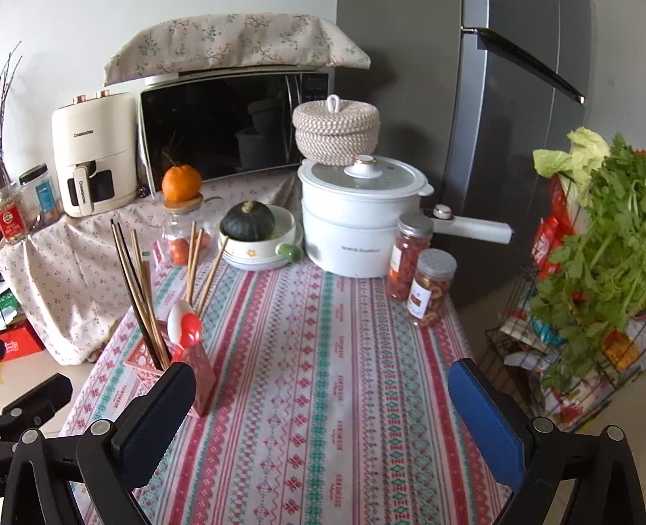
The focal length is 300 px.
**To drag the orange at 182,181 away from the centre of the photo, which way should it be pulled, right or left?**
Left.

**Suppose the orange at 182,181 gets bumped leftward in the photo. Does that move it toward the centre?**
No.

